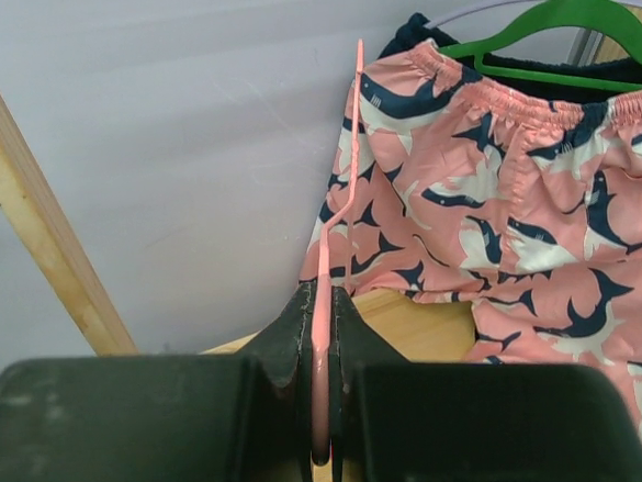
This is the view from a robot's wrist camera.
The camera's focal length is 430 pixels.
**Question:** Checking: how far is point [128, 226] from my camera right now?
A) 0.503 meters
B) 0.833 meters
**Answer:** A

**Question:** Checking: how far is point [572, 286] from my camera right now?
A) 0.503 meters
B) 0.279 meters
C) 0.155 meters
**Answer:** A

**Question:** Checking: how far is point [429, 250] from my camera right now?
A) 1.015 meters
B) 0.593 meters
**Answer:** B

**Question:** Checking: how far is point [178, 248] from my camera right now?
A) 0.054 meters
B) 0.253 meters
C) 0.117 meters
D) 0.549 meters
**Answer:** D

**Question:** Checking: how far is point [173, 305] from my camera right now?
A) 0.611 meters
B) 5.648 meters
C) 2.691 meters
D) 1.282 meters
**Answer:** A

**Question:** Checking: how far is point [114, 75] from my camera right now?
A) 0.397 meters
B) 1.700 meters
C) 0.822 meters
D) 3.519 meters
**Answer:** A

